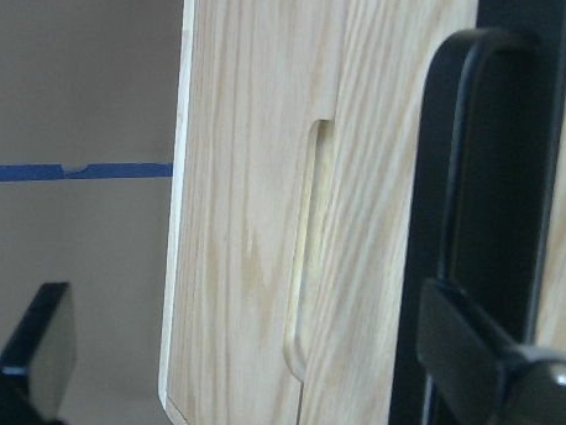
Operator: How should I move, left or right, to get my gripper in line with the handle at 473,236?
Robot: Right, I think.
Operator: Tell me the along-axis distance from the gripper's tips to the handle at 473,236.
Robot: Roughly 0.7 cm.
